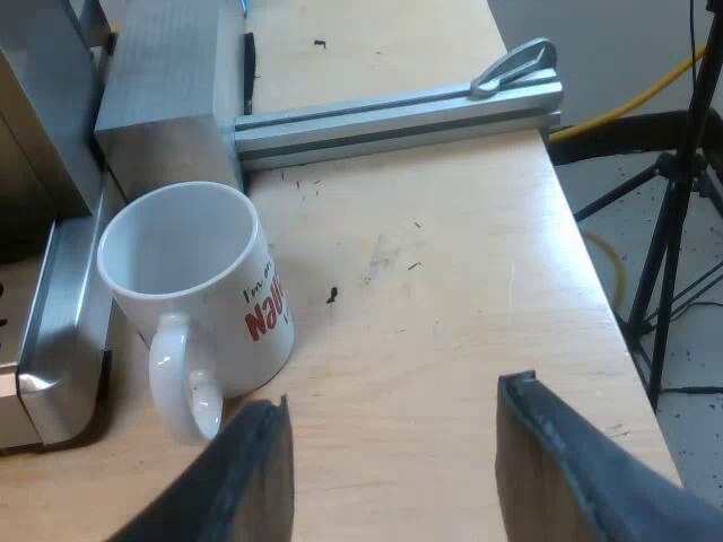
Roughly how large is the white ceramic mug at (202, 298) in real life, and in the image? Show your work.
Real span ≈ 12.1 cm
Endpoints: (156, 191), (243, 393)
Span in the image = √((243 − 156)² + (393 − 191)²) = 220 px
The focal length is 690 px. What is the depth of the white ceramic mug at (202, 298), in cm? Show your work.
Depth = focal length × real span ÷ span in the image = 690 × 12.1 ÷ 220 = 38.0 cm
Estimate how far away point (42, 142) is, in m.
0.390
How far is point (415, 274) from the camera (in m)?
0.439
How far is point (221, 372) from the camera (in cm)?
37.2
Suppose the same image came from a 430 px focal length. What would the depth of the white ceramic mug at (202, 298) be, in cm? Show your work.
Depth = focal length × real span ÷ span in the image = 430 × 12.1 ÷ 220 = 23.6 cm
